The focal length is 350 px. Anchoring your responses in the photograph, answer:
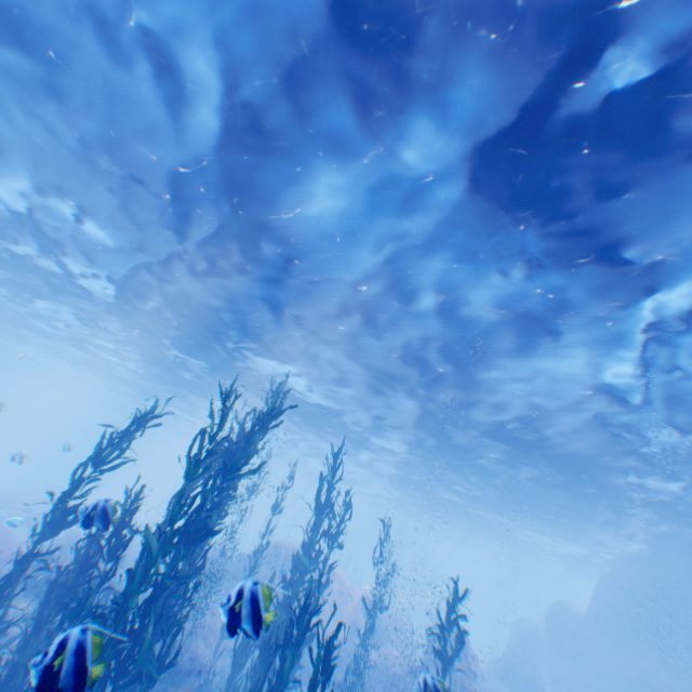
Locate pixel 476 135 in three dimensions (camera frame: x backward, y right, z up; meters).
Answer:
(-6.36, 2.40, 3.87)

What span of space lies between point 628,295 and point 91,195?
16.0 m

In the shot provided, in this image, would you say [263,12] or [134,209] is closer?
[263,12]

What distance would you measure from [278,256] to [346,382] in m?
8.07

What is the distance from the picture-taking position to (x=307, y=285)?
1179 centimetres

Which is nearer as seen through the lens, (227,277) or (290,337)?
(227,277)

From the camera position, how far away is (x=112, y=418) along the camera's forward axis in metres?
67.3

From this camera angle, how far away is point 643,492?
16516 mm

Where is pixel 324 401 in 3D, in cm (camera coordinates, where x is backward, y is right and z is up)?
(-2056, -125, -331)

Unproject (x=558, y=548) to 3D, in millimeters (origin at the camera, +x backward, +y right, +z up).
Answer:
(-32750, 20111, -19189)

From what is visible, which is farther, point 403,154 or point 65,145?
point 65,145

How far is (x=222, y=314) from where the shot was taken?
1558cm

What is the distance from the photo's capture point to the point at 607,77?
5156 mm

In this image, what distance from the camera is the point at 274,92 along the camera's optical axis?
6902 millimetres

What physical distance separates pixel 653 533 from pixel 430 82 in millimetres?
27535

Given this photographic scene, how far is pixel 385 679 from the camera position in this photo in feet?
58.0

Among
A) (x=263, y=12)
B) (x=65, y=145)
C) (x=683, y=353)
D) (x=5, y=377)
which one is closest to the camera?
(x=263, y=12)

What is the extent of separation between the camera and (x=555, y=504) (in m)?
22.3

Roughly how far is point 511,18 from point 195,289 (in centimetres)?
1313

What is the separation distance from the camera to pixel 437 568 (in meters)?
55.8

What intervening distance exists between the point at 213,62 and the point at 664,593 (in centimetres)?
3536

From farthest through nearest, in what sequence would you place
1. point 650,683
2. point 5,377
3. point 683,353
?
point 5,377 → point 650,683 → point 683,353

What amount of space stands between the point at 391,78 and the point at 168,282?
40.4 feet
